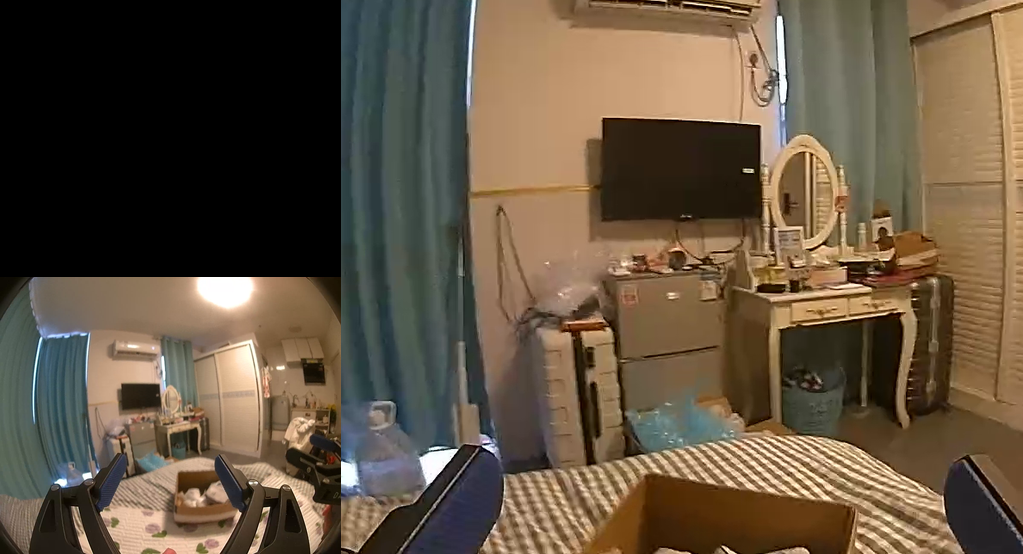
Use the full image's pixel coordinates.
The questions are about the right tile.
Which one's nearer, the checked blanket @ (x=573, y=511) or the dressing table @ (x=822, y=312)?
checked blanket
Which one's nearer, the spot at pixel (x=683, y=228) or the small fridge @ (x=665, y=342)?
small fridge @ (x=665, y=342)
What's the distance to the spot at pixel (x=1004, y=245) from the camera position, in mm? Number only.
2124
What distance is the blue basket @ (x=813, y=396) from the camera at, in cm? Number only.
210.0
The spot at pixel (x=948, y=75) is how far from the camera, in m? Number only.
2.360
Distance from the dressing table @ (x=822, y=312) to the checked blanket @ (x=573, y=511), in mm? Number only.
1653
